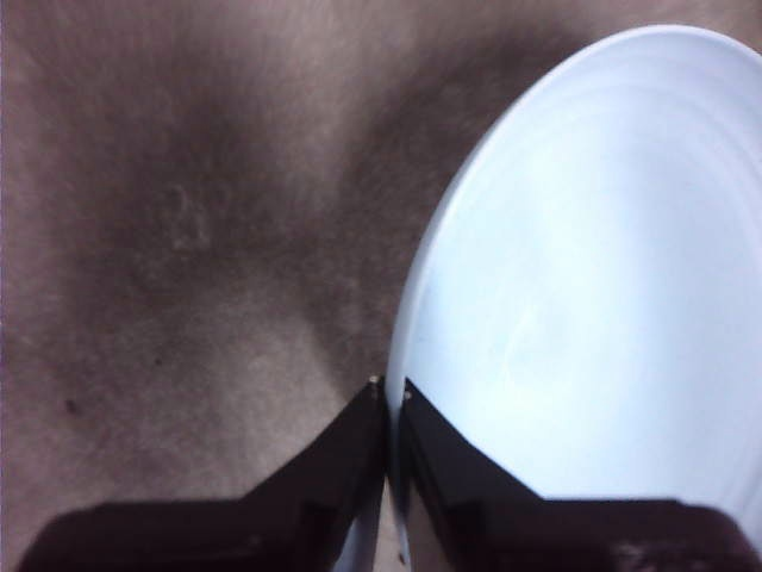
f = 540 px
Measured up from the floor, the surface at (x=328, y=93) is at 0 mm.
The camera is 196 mm above the floor.
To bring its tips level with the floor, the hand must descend 65 mm.
